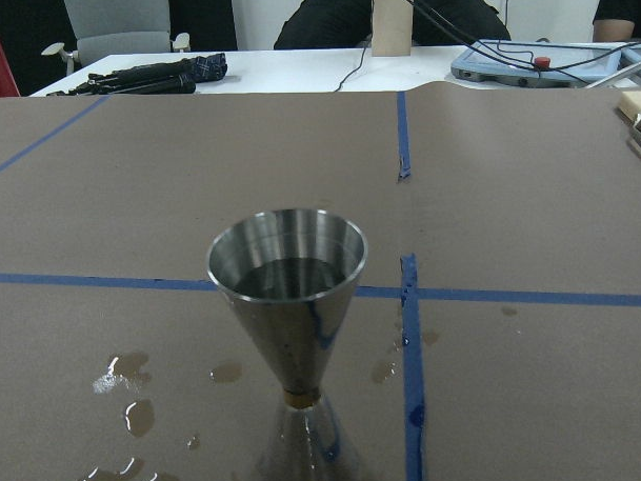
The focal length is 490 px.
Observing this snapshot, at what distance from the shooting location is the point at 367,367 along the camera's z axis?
0.26 meters

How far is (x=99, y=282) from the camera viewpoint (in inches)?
12.95

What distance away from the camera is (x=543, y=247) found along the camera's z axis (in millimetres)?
335

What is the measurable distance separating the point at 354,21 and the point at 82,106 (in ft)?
3.14

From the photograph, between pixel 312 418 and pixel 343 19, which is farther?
pixel 343 19

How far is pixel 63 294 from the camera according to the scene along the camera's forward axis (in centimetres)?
32.0

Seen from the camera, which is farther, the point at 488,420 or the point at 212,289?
the point at 212,289

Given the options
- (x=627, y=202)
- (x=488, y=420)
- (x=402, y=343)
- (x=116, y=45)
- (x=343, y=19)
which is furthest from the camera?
(x=116, y=45)

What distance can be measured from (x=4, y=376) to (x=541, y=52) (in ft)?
3.60

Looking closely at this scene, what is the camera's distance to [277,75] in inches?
43.13

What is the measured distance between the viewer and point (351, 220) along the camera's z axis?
1.240 feet

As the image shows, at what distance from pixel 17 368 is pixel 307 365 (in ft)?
0.66

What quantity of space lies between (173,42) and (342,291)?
2.35 meters

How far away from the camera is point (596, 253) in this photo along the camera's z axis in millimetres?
327

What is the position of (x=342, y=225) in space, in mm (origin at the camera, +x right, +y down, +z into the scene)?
(7, -5, 158)

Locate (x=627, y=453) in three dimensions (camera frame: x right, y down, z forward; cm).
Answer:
(13.3, 9.2, 20.9)

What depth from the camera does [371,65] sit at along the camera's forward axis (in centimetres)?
112.1

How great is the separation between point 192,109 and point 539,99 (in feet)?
1.38

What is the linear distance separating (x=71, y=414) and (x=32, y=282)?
0.428 ft

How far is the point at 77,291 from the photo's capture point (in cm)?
32.3

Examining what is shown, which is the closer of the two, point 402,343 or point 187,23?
point 402,343

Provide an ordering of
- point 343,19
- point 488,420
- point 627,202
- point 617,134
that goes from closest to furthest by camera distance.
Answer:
point 488,420 → point 627,202 → point 617,134 → point 343,19

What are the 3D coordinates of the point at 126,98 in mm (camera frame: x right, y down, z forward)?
(-264, -194, 667)
